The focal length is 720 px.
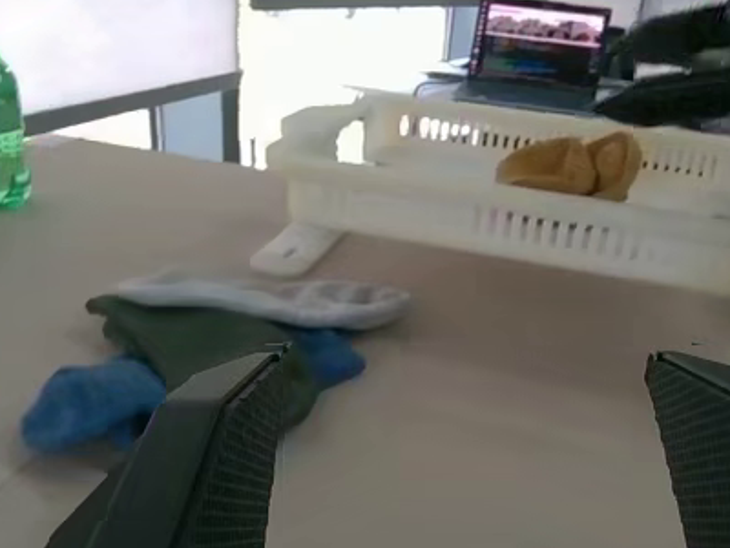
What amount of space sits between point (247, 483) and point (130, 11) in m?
1.22

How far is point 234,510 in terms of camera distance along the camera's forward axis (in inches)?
2.95

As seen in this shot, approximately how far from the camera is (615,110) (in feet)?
1.51

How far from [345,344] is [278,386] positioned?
0.32 meters

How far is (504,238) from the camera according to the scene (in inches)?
16.66

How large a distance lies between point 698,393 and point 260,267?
0.45 m

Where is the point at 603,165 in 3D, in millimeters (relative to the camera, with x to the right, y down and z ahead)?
(165, -75, 497)

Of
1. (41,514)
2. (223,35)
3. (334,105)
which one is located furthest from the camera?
(223,35)

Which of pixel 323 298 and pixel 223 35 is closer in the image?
pixel 323 298

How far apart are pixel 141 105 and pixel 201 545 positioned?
4.089 ft

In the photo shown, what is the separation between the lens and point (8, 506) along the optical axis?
295 millimetres

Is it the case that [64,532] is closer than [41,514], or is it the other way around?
[64,532]

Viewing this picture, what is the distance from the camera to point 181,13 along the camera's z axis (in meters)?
1.28

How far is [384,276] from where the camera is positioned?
52.7 centimetres

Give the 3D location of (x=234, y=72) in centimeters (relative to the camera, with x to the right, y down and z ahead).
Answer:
(-26.0, -40.2, 148.4)

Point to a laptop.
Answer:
(542, 44)

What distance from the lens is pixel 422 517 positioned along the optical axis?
29.8 cm

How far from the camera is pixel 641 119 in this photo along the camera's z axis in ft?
1.47
